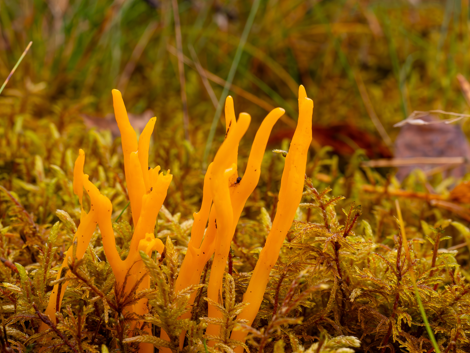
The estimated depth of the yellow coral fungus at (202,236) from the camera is 0.11 m.
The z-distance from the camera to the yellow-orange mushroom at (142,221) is 0.11 m.
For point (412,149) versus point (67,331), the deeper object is point (412,149).
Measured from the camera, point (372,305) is 0.12 m away.
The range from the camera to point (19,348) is 0.11 m.
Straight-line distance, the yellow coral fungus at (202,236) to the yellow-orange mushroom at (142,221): 0.01 m.
